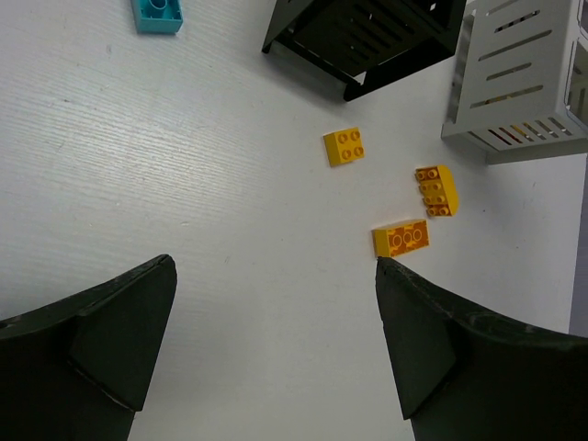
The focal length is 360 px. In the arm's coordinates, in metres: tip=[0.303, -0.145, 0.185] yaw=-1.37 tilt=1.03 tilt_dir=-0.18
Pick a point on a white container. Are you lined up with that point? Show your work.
White container: at (519, 91)
Where the gripper would land if it went straight down: (171, 251)
Gap right in the picture ≈ 0.335 m
Gap up in the picture ≈ 0.169 m
Picture right, in the arm's axes = (cos(yaw), sin(yaw)) = (cos(-1.37), sin(-1.37)) = (0.199, -0.980)
Picture up, in the arm's axes = (-sin(yaw), cos(yaw)) = (0.980, 0.199)
Move = gap right · picture right + gap up · picture up = 0.335 · (0.199, -0.980) + 0.169 · (0.980, 0.199) = (0.232, -0.295) m
New position = tip + move = (0.303, -0.145) + (0.232, -0.295) = (0.535, -0.440) m
Length of the move = √(0.232² + (-0.295)²) = 0.375 m
Lined up (within 0.02 m)? 0.375 ≥ 0.02, so no
